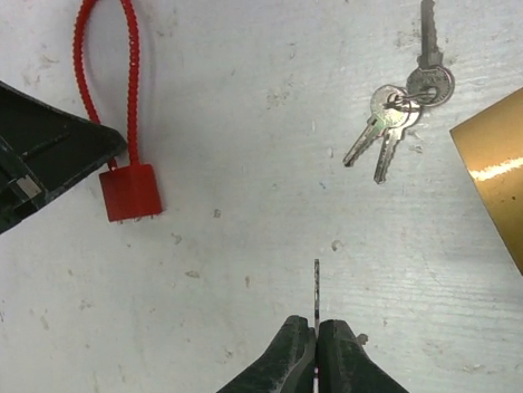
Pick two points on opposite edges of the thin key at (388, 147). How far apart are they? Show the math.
Physical size ≈ 3.7 cm
Edges: (374, 175), (413, 101)
Size in the image = √((413 − 374)² + (175 − 101)²) = 84 px
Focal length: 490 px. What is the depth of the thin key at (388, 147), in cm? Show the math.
Distance from the camera = focal length × physical size / size in the image = 490 × 3.7 / 84 = 21.6 cm
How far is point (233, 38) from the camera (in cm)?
25.0
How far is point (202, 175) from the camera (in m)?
0.279
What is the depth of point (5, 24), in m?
0.333
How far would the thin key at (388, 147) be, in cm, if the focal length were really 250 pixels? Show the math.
Distance from the camera = focal length × physical size / size in the image = 250 × 3.7 / 84 = 11.0 cm
